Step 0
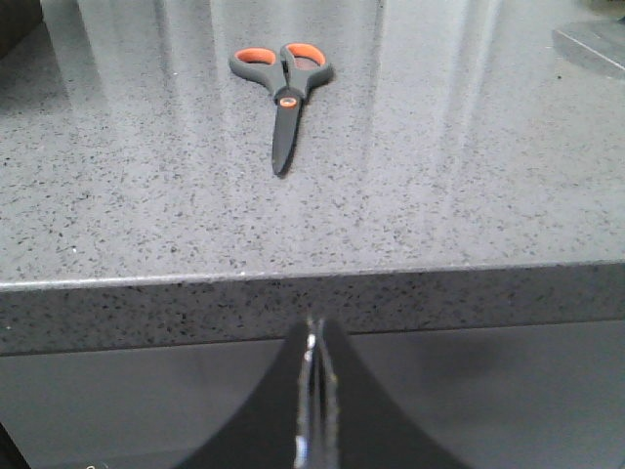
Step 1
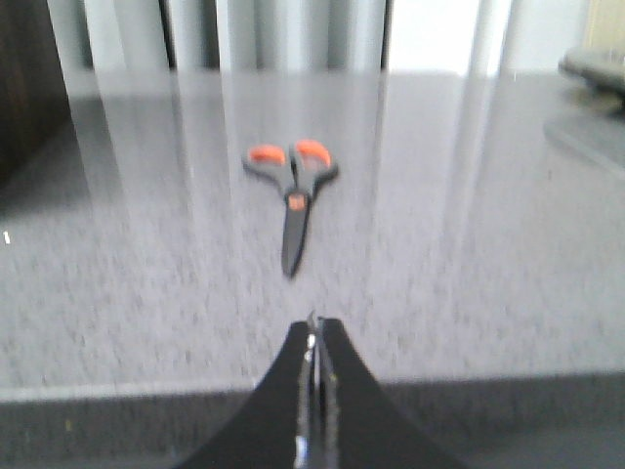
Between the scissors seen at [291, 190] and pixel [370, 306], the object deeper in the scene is the scissors seen at [291, 190].
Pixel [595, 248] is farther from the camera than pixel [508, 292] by 0.04 m.
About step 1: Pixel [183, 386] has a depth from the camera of 0.19 m.
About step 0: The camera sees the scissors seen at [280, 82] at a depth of 0.34 m.
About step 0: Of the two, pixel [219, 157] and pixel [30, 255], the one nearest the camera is pixel [30, 255].
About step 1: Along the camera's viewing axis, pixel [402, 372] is 0.20 m out.
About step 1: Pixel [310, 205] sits 0.33 m from the camera.
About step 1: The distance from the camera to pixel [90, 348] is 0.21 m.
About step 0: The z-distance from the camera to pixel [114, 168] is 0.26 m.
